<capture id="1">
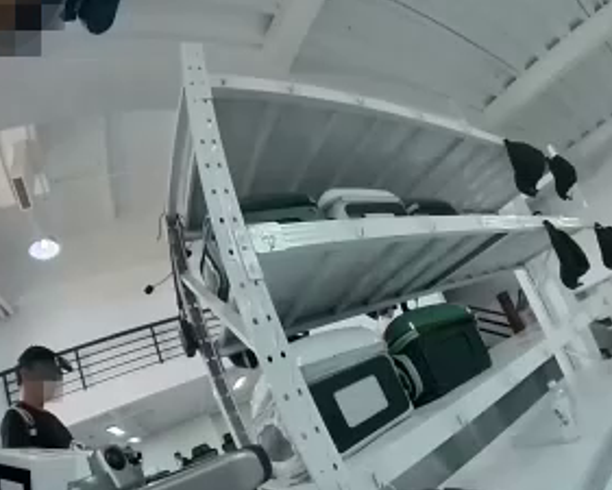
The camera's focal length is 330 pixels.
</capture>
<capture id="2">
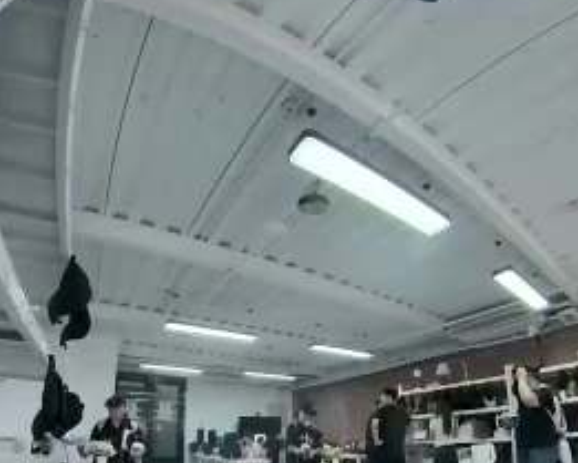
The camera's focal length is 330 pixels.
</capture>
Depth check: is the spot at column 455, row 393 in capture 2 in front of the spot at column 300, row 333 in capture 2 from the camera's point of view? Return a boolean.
true
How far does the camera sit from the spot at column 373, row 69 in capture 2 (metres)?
The z-distance from the camera to the spot at column 373, row 69 in capture 2 is 1.80 m.
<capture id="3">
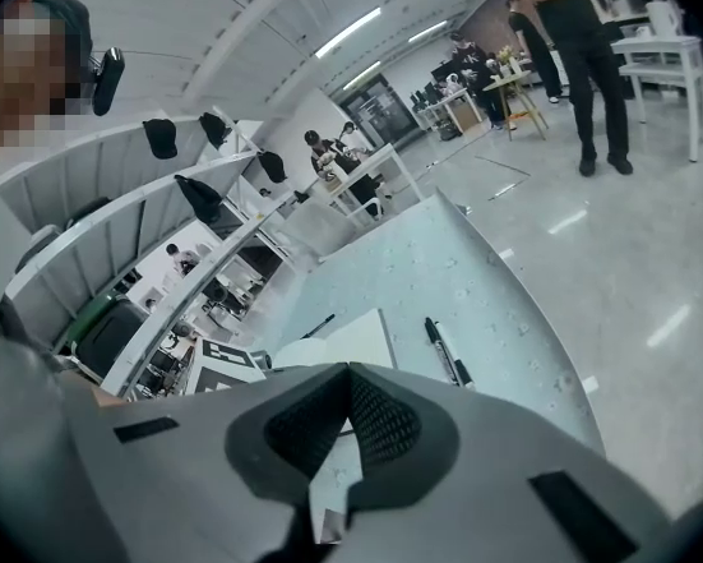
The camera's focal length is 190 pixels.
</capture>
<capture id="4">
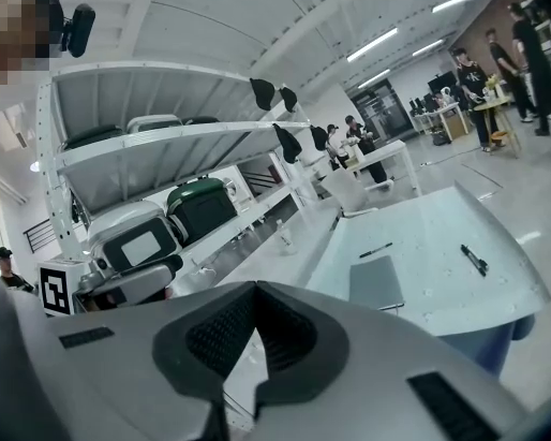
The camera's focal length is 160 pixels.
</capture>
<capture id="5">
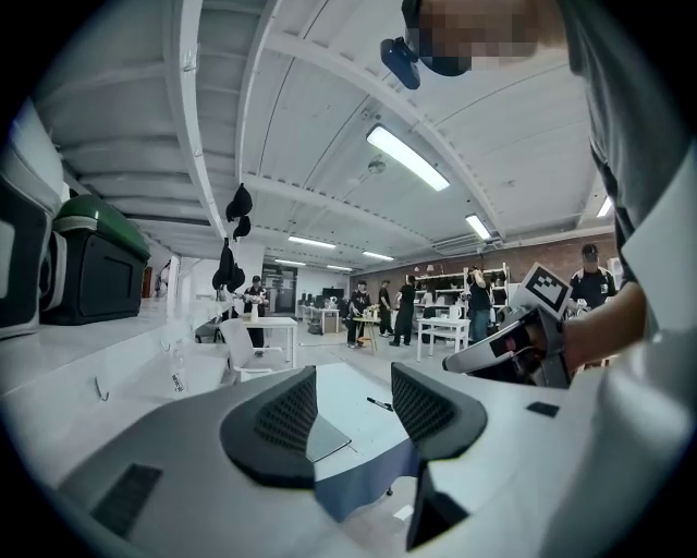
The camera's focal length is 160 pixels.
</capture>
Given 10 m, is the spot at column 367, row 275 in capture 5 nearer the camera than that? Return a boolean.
true
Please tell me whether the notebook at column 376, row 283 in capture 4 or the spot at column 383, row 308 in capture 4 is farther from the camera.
Between the notebook at column 376, row 283 in capture 4 and the spot at column 383, row 308 in capture 4, the one lying at greater depth is the notebook at column 376, row 283 in capture 4.
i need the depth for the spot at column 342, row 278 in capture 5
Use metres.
Seen from the camera, the spot at column 342, row 278 in capture 5 lies at a depth of 5.36 m.
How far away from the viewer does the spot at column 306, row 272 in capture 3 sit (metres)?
The estimated depth of the spot at column 306, row 272 in capture 3 from the camera is 1.15 m.
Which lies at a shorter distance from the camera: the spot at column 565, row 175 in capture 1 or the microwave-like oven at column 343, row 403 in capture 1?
Between the spot at column 565, row 175 in capture 1 and the microwave-like oven at column 343, row 403 in capture 1, the one that comes first in depth is the microwave-like oven at column 343, row 403 in capture 1.
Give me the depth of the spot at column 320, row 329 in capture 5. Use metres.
The camera is separated from the spot at column 320, row 329 in capture 5 by 4.80 m.
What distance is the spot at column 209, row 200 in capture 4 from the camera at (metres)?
From the look of it, the spot at column 209, row 200 in capture 4 is 0.67 m from the camera.
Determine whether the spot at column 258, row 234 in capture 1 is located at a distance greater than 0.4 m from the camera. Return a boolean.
true
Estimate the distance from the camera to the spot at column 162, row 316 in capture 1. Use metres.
Seen from the camera, the spot at column 162, row 316 in capture 1 lies at a depth of 4.65 m.
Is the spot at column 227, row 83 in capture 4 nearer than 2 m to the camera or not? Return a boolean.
true
